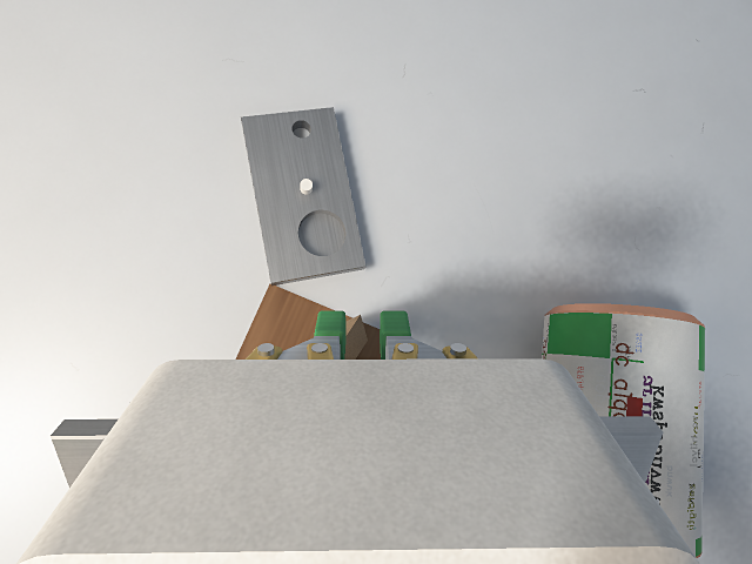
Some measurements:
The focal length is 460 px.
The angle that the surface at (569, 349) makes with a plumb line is 18 deg.
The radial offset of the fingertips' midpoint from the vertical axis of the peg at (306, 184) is 3 in.
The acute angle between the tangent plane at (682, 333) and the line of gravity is 84 deg.
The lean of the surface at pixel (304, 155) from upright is 90 deg.
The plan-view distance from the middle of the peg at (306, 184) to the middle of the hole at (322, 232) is 1 in.
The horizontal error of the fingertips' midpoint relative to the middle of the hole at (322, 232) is 2 in.
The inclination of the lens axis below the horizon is 77 deg.
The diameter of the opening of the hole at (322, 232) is 1 in.
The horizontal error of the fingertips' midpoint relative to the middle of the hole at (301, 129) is 5 in.
